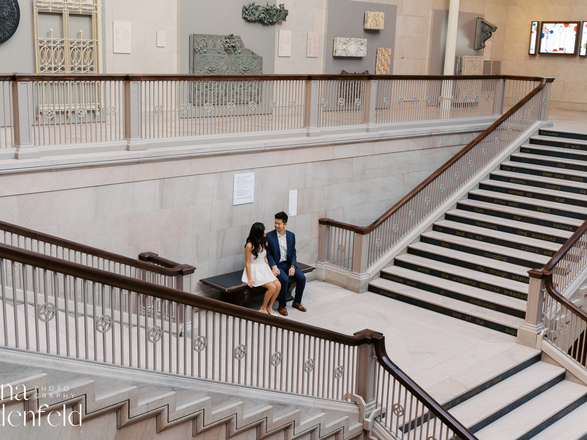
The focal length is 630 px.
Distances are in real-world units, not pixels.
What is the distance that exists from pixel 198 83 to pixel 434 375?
6.55m

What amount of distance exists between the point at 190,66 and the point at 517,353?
27.7 feet

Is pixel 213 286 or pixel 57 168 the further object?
pixel 213 286

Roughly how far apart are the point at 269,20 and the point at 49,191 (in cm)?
827

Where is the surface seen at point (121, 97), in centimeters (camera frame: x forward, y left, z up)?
(968, 265, 189)

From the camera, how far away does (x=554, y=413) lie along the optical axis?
8.27 metres

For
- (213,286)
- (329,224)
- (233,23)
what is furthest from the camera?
(233,23)

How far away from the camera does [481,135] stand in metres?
13.4

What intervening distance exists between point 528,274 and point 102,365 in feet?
25.2

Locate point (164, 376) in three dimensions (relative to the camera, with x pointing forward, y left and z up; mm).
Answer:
(5115, 1048, -1270)

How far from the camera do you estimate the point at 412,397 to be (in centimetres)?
694

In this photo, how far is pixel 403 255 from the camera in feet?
39.9

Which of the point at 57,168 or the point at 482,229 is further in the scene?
the point at 482,229

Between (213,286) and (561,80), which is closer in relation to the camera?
(213,286)

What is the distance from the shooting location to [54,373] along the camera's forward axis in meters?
4.38

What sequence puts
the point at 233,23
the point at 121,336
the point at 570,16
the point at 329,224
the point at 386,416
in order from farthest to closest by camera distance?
the point at 570,16
the point at 233,23
the point at 329,224
the point at 386,416
the point at 121,336

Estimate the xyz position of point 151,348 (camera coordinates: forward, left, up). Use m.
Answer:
(6.75, 1.52, -1.38)

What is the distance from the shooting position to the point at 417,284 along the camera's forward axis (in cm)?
1139

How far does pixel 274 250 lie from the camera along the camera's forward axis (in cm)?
1003

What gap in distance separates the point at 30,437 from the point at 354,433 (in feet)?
12.2

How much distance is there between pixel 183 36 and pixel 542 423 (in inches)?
379

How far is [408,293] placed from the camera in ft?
36.5

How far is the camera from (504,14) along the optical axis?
2199cm
